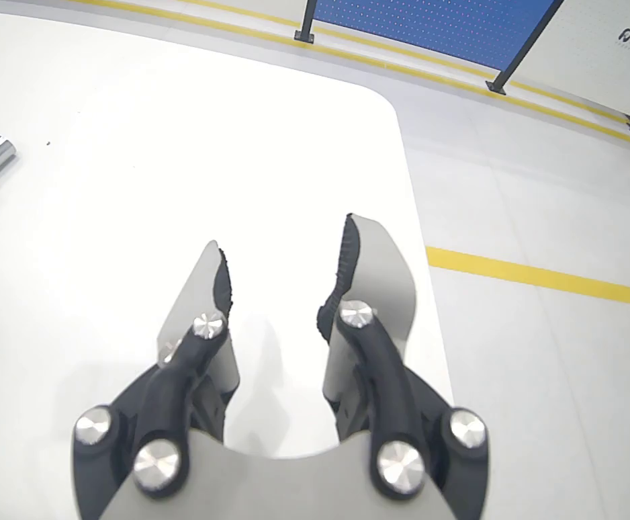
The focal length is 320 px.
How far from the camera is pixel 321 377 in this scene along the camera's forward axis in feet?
0.697

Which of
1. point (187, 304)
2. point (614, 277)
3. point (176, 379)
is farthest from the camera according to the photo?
point (614, 277)

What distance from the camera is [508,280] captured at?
4.802ft

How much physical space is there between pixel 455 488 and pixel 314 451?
0.481ft

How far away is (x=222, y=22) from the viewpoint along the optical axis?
2098 mm

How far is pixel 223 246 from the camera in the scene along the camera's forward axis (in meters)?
0.248

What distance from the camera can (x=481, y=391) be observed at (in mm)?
1148

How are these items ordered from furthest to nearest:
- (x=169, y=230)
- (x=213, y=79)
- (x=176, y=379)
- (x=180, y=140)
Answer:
(x=213, y=79)
(x=180, y=140)
(x=169, y=230)
(x=176, y=379)

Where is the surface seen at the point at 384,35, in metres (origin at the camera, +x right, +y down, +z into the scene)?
(0.518, -1.653, 2.332)

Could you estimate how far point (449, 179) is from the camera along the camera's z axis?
5.746 feet

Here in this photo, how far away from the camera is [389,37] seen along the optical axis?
233.9 centimetres

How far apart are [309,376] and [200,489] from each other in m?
0.163

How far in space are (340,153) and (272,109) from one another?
0.317 feet

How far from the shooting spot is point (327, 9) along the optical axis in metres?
2.189

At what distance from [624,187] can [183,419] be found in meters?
3.009

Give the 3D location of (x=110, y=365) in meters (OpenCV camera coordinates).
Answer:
(-0.123, 0.065, 0.183)

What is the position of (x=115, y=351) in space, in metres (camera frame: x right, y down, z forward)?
(-0.123, 0.057, 0.188)

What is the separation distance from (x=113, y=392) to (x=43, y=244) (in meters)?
0.122

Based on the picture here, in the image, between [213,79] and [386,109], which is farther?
[386,109]

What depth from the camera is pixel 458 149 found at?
6.343 feet

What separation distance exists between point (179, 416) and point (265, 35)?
2.656 m

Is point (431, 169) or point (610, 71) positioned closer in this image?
point (431, 169)
